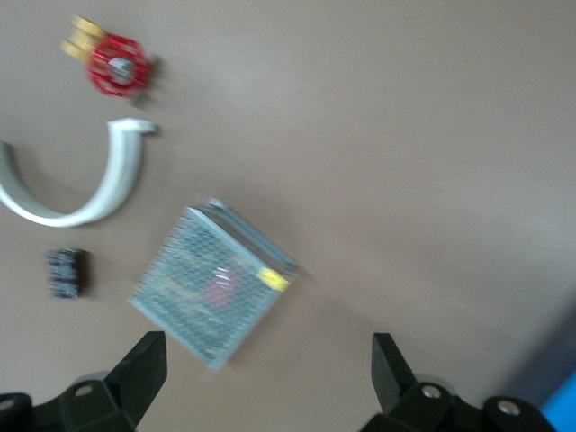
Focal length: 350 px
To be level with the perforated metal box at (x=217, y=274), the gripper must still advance 130 millimetres.
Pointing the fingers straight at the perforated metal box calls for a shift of 52 millimetres left and 5 millimetres up.
